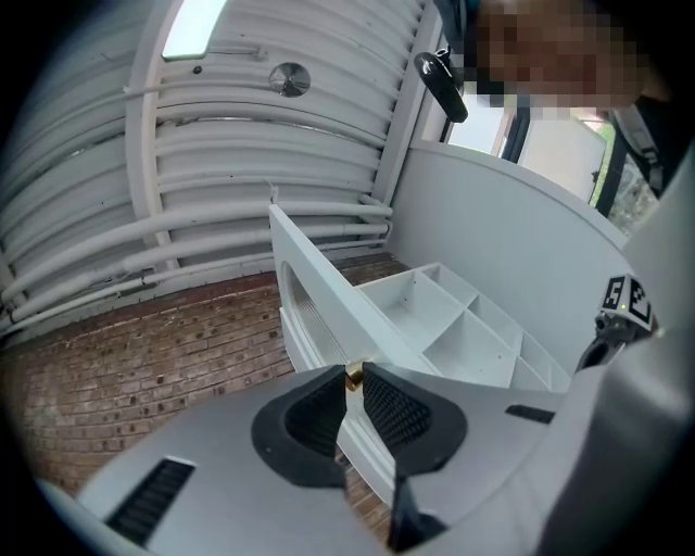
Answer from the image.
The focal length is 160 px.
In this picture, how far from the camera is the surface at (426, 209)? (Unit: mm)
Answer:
Roughly 1293 mm.
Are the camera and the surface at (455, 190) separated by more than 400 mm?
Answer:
Yes.
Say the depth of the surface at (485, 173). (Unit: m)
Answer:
Roughly 0.84 m.
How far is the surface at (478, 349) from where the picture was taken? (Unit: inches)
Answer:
Roughly 24 in.
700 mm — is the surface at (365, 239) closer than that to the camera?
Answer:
No.
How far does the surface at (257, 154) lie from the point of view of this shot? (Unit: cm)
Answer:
Roughly 88 cm.
